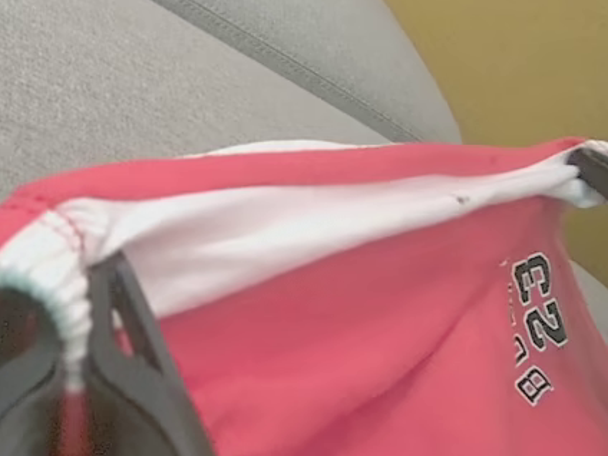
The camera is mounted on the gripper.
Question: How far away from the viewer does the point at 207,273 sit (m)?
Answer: 0.119 m

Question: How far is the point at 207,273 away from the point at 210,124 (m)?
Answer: 0.164 m

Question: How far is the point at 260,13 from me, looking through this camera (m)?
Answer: 0.585 m

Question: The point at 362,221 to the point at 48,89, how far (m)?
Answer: 0.110 m

